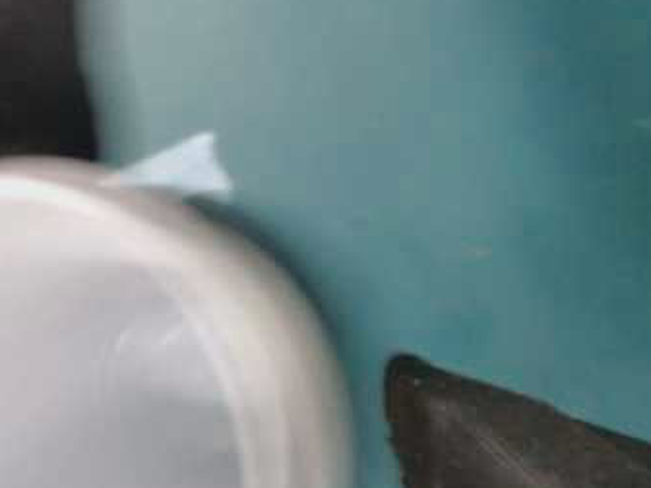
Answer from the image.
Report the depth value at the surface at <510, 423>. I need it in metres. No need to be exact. Roughly 0.12 metres.
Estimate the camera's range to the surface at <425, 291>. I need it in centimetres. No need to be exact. Roughly 29 centimetres.
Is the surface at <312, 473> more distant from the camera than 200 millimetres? Yes.
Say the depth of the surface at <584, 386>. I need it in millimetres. Roughly 284 millimetres.
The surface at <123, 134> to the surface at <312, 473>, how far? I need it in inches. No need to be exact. Roughly 4 inches.
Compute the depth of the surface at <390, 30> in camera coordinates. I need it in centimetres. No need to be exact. Roughly 30 centimetres.
